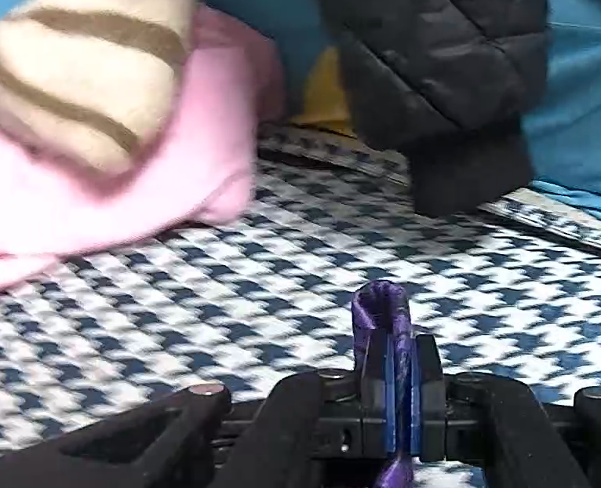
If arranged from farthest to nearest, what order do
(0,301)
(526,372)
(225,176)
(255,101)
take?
(255,101), (225,176), (0,301), (526,372)

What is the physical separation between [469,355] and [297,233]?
0.428 feet

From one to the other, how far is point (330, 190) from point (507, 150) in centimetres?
13.5

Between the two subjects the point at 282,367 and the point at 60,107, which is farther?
the point at 60,107

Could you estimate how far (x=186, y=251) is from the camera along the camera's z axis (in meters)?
0.335

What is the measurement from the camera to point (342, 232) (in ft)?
1.120

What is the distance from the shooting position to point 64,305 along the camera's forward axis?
304 millimetres

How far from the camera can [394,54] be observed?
0.794 feet

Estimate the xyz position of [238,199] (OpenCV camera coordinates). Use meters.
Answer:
(-0.038, -0.026, 0.355)

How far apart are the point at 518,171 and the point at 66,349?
246 millimetres

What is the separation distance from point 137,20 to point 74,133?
0.087 m

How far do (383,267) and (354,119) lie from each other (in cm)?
8.2

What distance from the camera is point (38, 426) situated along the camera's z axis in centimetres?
23.9

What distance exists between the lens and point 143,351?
27.4 cm

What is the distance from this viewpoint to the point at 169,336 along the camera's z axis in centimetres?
28.1

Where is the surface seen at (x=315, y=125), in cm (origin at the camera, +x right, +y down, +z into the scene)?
(1.0, -8.7, 42.7)

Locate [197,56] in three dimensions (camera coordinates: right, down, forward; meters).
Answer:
(-0.073, -0.124, 0.380)

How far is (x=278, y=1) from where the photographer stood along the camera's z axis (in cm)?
40.6

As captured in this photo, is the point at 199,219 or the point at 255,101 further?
the point at 255,101

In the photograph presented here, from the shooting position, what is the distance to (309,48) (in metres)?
0.408

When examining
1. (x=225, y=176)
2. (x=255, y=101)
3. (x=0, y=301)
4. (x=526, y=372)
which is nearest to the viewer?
(x=526, y=372)

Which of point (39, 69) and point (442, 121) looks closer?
point (442, 121)

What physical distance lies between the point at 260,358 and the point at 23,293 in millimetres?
152
